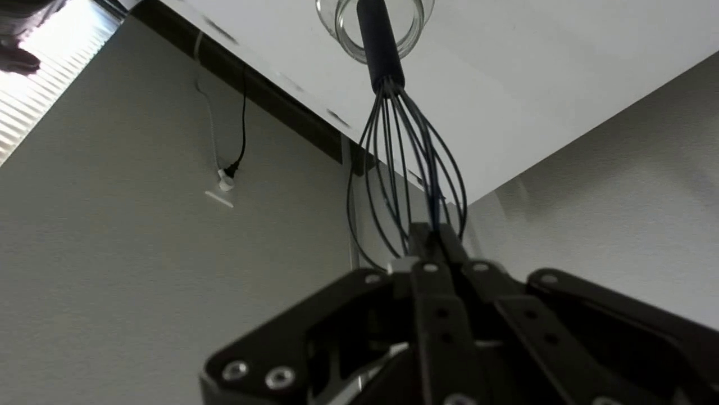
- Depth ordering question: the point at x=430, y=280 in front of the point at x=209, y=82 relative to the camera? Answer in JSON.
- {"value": true}
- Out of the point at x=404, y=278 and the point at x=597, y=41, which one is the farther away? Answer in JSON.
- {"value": "point at x=597, y=41"}
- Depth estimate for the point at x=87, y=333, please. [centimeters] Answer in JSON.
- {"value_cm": 62.6}
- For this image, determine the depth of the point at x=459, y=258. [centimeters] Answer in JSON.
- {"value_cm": 13.7}
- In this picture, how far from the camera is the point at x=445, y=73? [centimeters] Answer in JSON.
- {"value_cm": 50.7}
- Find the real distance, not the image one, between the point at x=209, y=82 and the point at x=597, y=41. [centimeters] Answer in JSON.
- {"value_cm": 88.0}
